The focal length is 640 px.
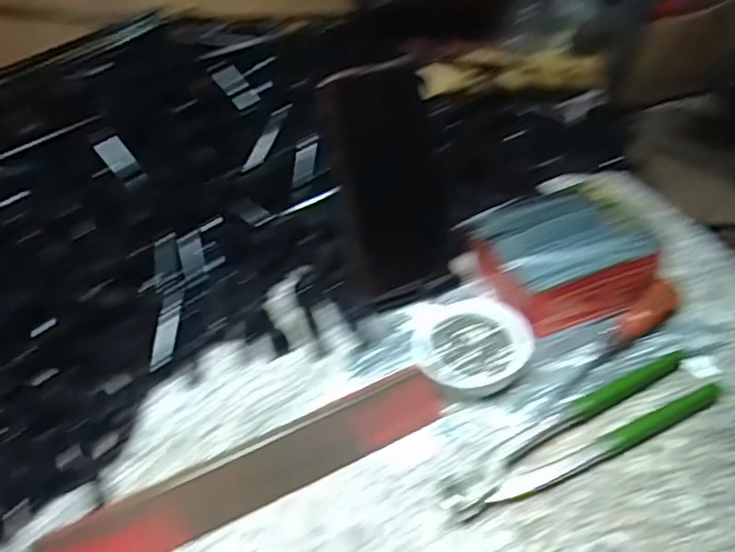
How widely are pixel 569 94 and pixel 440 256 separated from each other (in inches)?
13.04

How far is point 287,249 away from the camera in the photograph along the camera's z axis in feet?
1.75

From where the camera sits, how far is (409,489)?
0.39m

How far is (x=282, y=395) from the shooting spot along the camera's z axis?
18.31 inches

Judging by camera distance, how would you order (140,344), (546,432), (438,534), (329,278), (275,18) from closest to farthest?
(438,534) → (546,432) → (140,344) → (329,278) → (275,18)

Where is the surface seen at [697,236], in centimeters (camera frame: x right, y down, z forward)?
(27.9, -3.4, 54.0)

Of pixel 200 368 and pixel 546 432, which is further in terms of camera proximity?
pixel 200 368

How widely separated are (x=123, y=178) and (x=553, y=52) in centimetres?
48.8

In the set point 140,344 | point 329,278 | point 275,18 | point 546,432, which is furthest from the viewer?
point 275,18

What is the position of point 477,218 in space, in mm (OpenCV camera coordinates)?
(91, -48, 532)

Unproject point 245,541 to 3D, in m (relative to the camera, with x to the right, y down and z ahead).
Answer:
(-0.072, 0.158, 0.380)

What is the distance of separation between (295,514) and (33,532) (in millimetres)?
164

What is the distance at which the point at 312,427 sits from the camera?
42.4 cm

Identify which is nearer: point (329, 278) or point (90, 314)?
point (90, 314)

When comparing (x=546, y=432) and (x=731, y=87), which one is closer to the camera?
(x=546, y=432)

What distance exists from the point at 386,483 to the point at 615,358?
0.620 ft

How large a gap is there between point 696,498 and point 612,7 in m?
0.53

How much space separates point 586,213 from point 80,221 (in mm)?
413

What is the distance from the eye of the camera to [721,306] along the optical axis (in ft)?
1.59

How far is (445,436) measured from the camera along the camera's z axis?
41.7 cm

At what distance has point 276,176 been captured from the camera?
0.58 m

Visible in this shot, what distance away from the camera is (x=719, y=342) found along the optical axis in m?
0.47

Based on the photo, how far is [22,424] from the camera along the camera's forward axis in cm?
43.4
